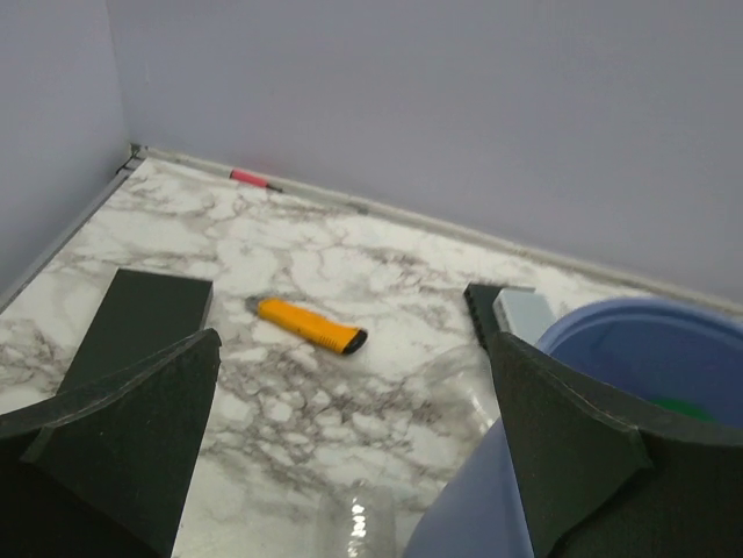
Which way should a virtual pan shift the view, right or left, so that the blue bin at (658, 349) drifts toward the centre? right
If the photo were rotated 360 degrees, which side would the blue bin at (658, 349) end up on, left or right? right
